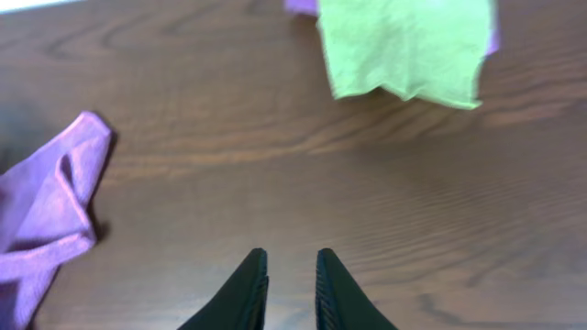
Prompt: What's the distance between the gripper's fingertips and the green cloth at pixel (x=406, y=45) in millimetres?
Response: 362

Prompt: Sideways, where's the purple cloth at pixel (x=48, y=184) compared to the fingertips in millimetres? Use signs: + is right.
Response: -314

Prompt: What is the distance between the camera and the purple cloth at pixel (x=48, y=184) in millimetres?
Response: 379

